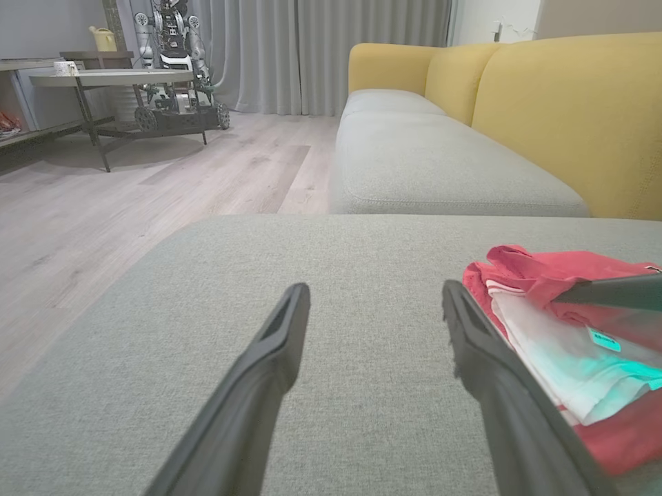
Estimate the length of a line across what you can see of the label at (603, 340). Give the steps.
True size ≈ 2.4 cm
Endpoints: (589, 334), (621, 348)
Apparent size = √((621 - 589)² + (348 - 334)²) = 35 px
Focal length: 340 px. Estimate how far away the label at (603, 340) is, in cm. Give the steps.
Depth = focal length · true size / apparent size = 340 · 2.4 / 35 = 23.3 cm
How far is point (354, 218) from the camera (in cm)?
50.1
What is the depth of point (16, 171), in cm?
166.6
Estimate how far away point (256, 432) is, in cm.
6.3
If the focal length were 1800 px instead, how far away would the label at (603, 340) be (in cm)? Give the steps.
Depth = focal length · true size / apparent size = 1800 · 2.4 / 35 = 123.4 cm
